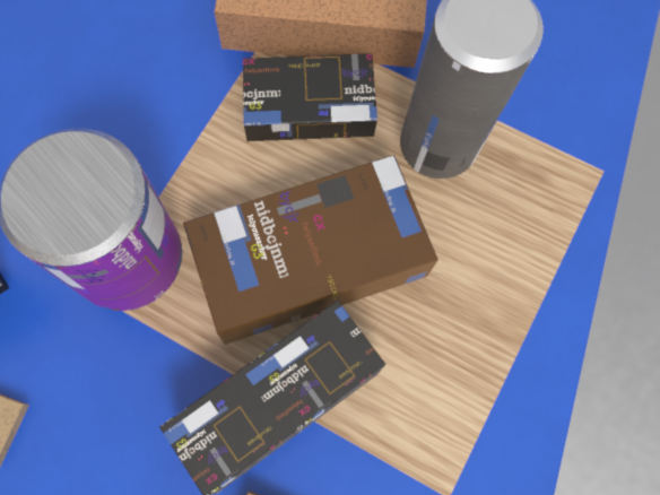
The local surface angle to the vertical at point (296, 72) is 90 deg.
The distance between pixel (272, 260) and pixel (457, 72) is 0.15 m.
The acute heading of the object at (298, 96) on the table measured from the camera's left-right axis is 3 deg.
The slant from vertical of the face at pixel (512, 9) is 90 deg.
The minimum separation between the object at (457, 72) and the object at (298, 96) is 0.02 m.
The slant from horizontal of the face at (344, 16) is 1 deg.
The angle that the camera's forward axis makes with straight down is 18 deg.
